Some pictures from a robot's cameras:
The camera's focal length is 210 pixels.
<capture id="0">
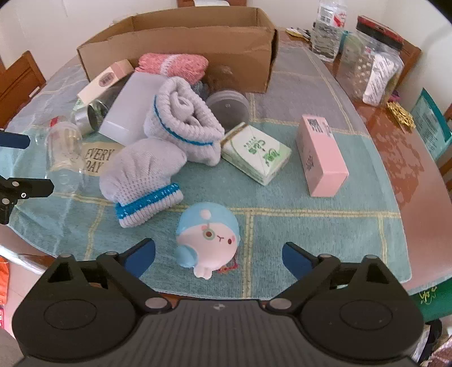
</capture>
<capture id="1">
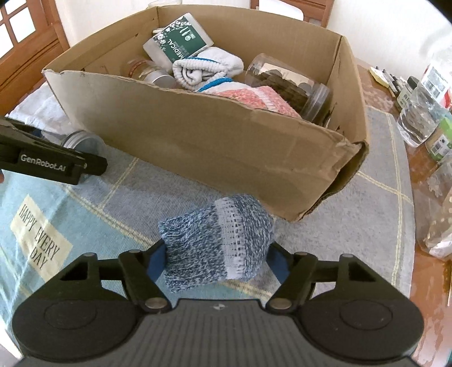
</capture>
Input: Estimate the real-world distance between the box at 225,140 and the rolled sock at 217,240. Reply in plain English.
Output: 55 millimeters or so.
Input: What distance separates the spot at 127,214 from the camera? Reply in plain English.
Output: 176 millimeters or so.
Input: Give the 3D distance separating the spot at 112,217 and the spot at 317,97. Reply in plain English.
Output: That's roughly 236 millimeters.
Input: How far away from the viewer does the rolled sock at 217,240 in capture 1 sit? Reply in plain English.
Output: Around 114 millimeters.
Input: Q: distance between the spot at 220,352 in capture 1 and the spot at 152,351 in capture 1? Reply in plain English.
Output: ~15 millimeters
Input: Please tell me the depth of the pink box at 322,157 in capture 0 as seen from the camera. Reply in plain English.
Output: Roughly 170 millimeters.
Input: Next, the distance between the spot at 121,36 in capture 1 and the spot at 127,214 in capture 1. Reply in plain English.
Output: About 247 millimeters, straight-line.
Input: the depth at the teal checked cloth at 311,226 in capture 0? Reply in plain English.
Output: That's 177 millimeters.
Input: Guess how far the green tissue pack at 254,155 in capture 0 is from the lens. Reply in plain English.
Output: Maybe 194 millimeters.
